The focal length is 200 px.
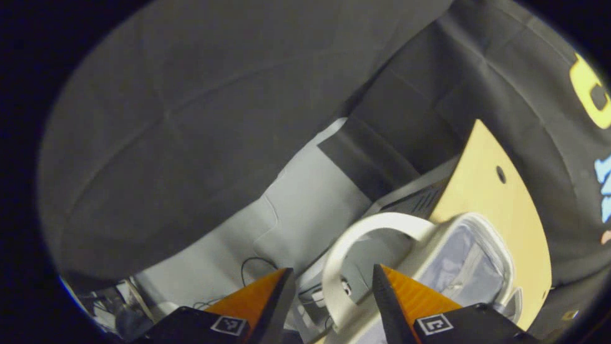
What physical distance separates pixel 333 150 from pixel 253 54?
1110 mm

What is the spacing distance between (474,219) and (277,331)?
272 mm

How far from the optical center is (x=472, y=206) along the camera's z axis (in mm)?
297

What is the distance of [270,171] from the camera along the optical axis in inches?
37.68

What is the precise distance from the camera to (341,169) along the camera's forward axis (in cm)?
139.7

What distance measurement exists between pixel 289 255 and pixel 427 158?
39.42 inches

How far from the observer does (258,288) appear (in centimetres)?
10.4

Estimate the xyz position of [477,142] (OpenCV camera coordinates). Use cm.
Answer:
(48.3, -11.3, 40.8)

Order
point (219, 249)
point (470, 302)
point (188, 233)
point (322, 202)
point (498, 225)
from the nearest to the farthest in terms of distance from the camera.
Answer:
1. point (470, 302)
2. point (498, 225)
3. point (188, 233)
4. point (219, 249)
5. point (322, 202)

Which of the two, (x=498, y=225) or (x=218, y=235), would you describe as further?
(x=218, y=235)

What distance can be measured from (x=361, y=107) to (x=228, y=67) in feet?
3.206

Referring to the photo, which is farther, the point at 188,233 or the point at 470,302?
the point at 188,233

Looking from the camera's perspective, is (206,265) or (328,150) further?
(328,150)

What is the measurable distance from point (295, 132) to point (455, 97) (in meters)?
0.759

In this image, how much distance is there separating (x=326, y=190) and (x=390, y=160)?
1.532 ft

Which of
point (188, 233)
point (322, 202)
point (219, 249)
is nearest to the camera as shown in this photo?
point (188, 233)

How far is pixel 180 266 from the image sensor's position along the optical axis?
826 millimetres

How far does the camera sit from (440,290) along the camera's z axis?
160 millimetres

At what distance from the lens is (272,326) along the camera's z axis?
68mm

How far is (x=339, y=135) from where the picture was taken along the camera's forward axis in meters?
1.370

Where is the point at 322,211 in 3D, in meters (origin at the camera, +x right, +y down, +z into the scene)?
(0.105, 0.280, 1.206)

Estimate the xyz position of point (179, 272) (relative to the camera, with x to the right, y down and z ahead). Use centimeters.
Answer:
(-73.1, 59.4, 81.0)

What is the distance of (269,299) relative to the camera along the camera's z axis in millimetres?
90
